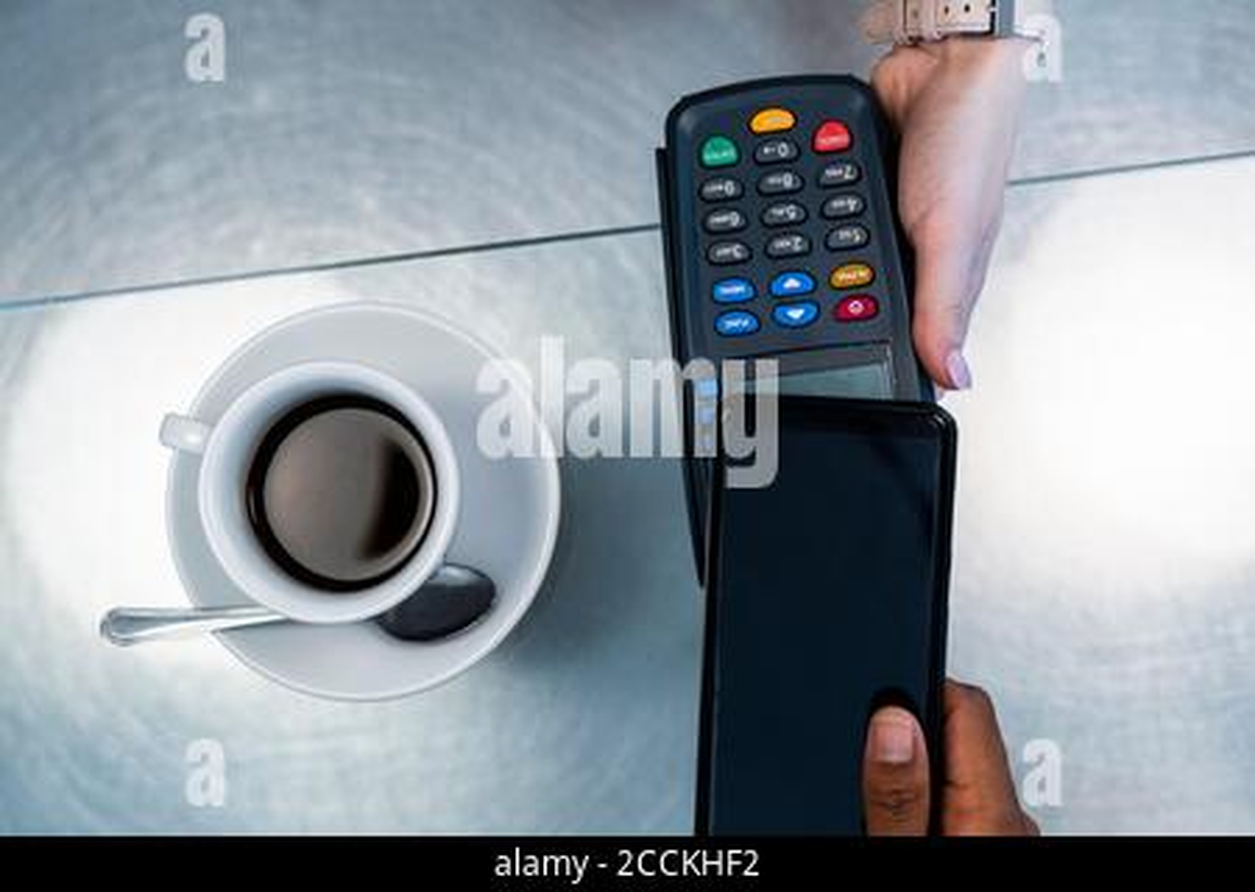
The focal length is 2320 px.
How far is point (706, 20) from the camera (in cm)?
86.4
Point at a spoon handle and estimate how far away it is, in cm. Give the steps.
Location: (177, 623)
Opposite edges: (101, 628), (283, 617)
Size in pixels = sqrt((283 - 101)**2 + (628 - 617)**2) = 182 px
True size ~ 6.5 cm
Distance from the camera = focal length * true size / size in pixels = 2320 * 6.5 / 182 = 82.9 cm
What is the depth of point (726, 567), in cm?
79.4
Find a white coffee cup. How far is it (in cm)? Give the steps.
Location: (241, 452)
Opposite edges: (165, 416), (442, 558)
Size in pixels = sqrt((442 - 165)**2 + (558 - 416)**2) = 311 px
True size ~ 10.3 cm
Distance from the camera = focal length * true size / size in pixels = 2320 * 10.3 / 311 = 76.8 cm
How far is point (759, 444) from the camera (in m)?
0.79
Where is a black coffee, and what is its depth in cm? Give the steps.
Location: (341, 491)
Opposite edges: (327, 589), (355, 397)
Size in pixels = sqrt((355 - 327)**2 + (589 - 397)**2) = 194 px
True size ~ 6.8 cm
Distance from the camera = focal length * true size / size in pixels = 2320 * 6.8 / 194 = 81.3 cm
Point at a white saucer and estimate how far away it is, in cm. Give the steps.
Location: (481, 528)
Opposite edges: (366, 698), (402, 308)
Size in pixels = sqrt((402 - 366)**2 + (698 - 308)**2) = 392 px
True size ~ 13.7 cm
Distance from the camera = focal length * true size / size in pixels = 2320 * 13.7 / 392 = 81.1 cm
